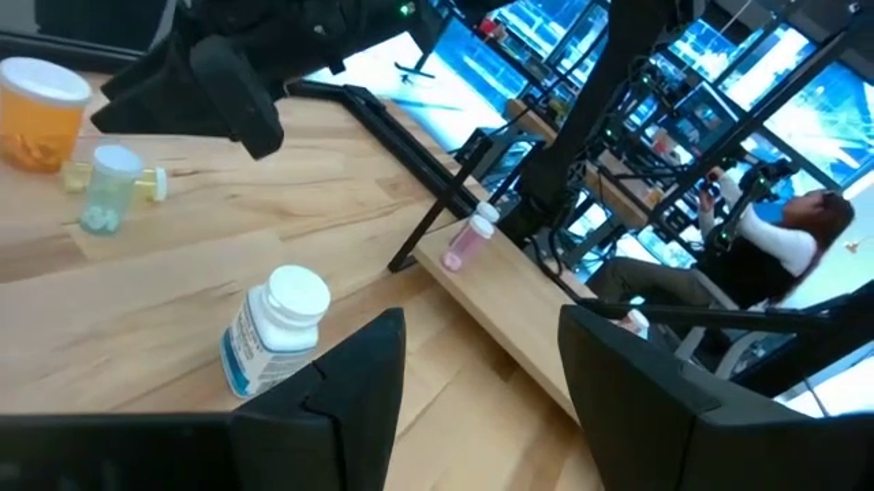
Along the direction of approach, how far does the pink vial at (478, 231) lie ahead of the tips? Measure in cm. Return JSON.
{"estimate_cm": 32.6}
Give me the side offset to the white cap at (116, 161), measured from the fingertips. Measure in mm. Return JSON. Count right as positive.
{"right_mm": -220}
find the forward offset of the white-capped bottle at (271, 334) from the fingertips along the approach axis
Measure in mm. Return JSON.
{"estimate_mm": 130}
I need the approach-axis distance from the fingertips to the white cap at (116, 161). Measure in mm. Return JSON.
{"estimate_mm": 188}
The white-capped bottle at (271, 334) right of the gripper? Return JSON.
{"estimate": false}
